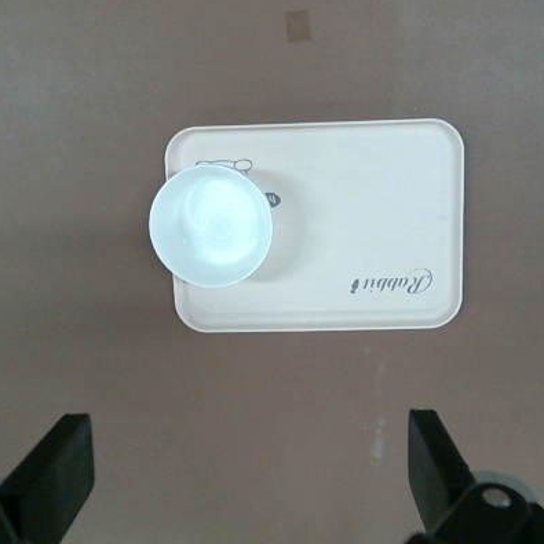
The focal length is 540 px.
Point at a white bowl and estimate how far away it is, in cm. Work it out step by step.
Location: (210, 223)
Edges: (149, 225), (272, 225)
Size in pixels = 272 - 149 = 123 px
Actual size ≈ 11.8 cm
Distance = focal length · actual size / size in pixels = 540 · 11.8 / 123 = 51.8 cm
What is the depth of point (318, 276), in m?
0.569
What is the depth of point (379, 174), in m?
0.550
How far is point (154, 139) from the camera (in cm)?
55.6
